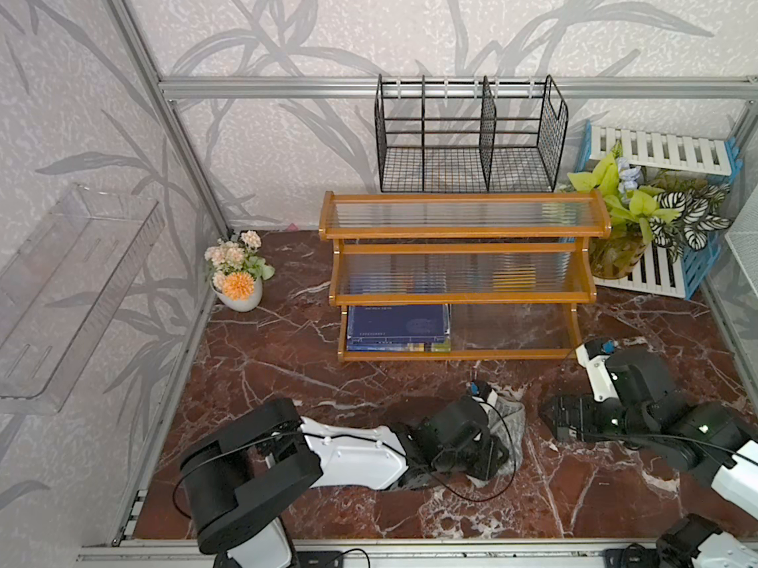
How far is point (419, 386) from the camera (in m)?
0.962
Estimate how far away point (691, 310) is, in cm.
108.0
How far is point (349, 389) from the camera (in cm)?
96.0
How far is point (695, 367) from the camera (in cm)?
98.9
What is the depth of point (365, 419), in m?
0.923
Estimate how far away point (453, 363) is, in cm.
99.7
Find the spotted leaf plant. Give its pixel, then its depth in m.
(699, 217), 0.899 m
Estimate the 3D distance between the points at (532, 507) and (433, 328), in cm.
37.0
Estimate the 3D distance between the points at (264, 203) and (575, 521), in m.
0.969
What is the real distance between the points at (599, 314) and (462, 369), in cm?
33.4
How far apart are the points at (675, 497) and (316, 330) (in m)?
0.745
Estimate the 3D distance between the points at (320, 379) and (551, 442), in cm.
45.7
